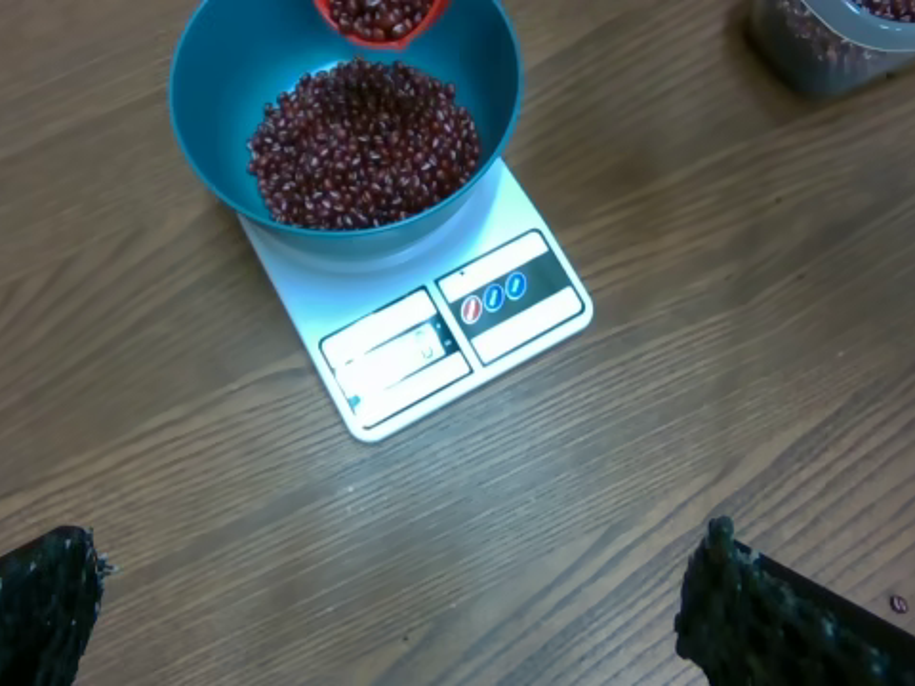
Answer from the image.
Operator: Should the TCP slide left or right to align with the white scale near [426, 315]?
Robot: Pretty sure it's right.
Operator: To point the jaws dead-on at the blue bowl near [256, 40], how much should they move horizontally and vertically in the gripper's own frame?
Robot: Aligning the claw with the blue bowl near [256, 40] in the end effector's frame takes 7.8 centimetres left and 7.3 centimetres up.
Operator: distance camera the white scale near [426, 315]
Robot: The camera is 34.4 centimetres from the white scale near [426, 315].
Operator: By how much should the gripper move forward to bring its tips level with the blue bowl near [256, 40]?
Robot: 30.2 centimetres.
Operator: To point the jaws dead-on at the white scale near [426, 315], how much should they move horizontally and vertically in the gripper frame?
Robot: The sideways and vertical offset from the gripper's axis to the white scale near [426, 315] is 1.5 centimetres right and 6.5 centimetres down.
